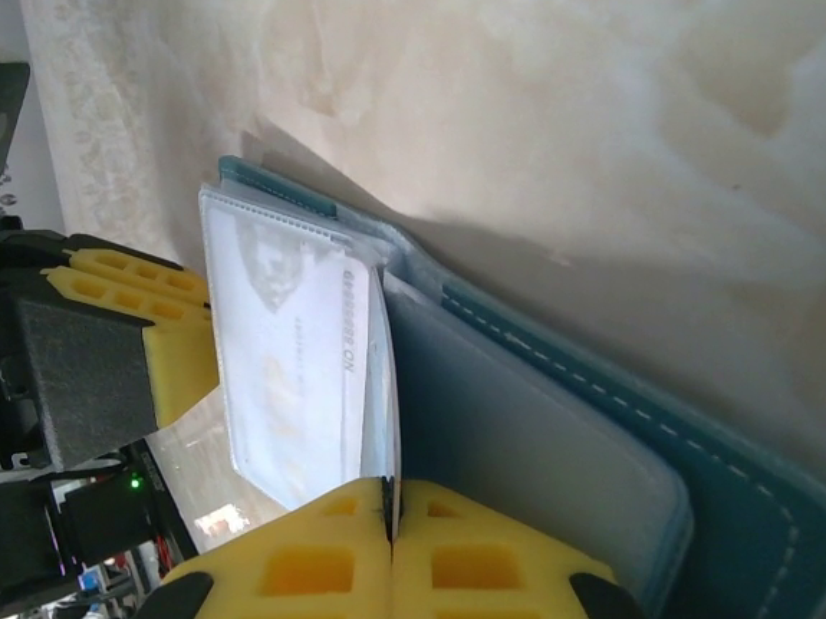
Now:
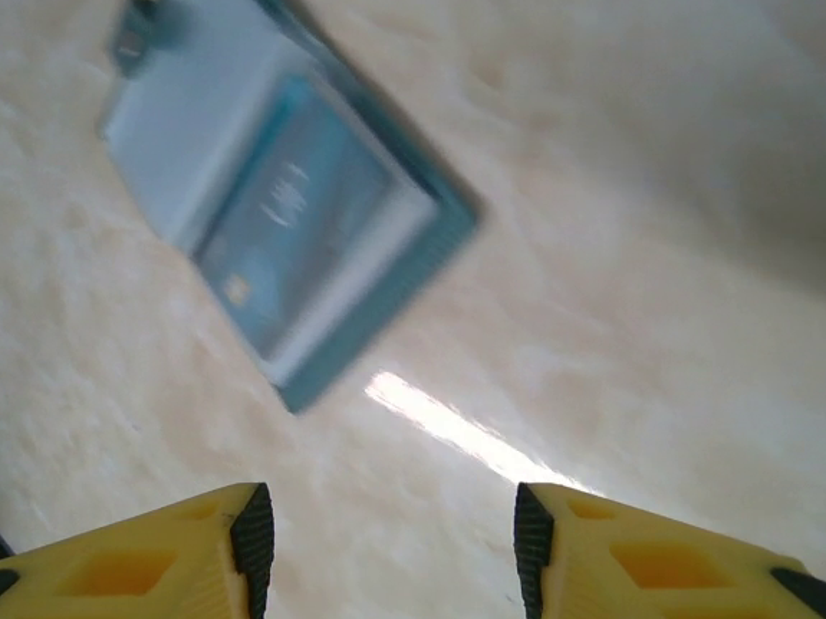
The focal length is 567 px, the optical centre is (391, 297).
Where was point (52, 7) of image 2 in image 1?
out of view
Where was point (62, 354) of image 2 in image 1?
hidden
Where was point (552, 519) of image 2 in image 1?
on the gripper
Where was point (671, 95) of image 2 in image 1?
out of view
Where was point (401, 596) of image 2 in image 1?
out of view
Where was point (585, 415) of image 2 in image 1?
out of view
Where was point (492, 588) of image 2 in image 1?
out of view
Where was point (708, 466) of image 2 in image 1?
out of view
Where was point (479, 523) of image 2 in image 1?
out of view
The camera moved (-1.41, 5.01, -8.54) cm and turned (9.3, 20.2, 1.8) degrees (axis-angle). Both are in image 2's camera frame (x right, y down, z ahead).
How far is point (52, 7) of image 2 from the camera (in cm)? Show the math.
In image 1: out of view, so can't triangulate
Depth ≈ 26.9 cm
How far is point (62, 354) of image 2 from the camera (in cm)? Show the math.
In image 1: hidden, so can't triangulate
Depth ≈ 31.4 cm
